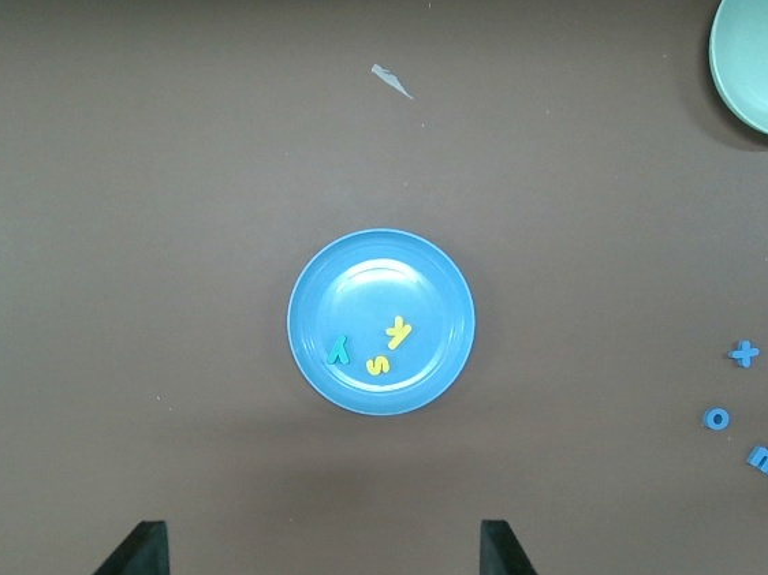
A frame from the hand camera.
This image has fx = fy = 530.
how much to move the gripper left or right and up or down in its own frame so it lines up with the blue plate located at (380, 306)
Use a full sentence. In the gripper frame, pointing the fingers straight at the blue plate located at (380, 306) calls for a shift of 3.2 cm right and 5.4 cm up.
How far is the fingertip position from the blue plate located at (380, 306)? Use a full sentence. The blue plate located at (380, 306) sits 42.3 cm from the gripper's fingertips.
